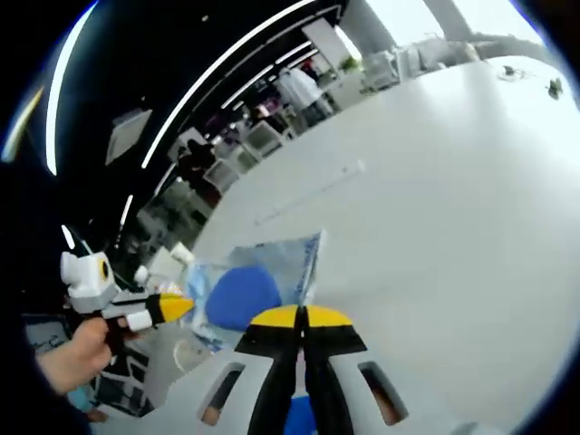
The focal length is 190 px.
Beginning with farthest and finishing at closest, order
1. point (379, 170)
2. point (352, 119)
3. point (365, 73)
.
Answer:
point (365, 73) > point (352, 119) > point (379, 170)

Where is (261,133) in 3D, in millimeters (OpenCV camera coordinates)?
(-476, -1109, 2218)

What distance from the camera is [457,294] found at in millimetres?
126

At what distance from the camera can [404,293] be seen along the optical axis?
166mm

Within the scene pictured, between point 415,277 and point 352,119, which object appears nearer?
point 415,277

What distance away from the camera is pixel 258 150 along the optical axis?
2467 mm

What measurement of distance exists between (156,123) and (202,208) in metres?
2.367

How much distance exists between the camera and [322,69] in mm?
4021

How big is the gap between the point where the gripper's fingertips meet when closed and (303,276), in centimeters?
2.7

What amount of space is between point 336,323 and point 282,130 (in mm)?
2599

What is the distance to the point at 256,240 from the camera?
433mm

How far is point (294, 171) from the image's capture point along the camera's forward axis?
594mm

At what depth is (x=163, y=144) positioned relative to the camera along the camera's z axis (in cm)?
388.9

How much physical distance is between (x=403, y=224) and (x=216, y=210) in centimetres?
90.1

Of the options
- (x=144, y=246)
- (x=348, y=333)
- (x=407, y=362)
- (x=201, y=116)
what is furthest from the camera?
(x=201, y=116)

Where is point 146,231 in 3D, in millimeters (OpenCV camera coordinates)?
(-3888, 261, 3743)

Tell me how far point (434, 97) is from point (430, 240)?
0.518m

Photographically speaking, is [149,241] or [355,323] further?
[149,241]

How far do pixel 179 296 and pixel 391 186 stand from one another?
0.357 m

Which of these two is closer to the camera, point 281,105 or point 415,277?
point 415,277

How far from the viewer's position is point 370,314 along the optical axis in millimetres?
175

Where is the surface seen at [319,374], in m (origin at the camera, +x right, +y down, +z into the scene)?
(0.007, 0.055, 0.052)

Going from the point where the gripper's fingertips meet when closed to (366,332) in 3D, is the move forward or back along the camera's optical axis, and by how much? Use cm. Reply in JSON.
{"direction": "forward", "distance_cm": 3.6}

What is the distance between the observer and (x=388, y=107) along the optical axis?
518mm

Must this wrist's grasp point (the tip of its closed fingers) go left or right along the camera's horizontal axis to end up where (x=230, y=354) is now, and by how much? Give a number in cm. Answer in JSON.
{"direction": "left", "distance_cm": 3.8}

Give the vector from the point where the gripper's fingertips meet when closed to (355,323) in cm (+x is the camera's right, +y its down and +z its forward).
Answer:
(4.9, 5.3, 5.1)

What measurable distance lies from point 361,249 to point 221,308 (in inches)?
7.37
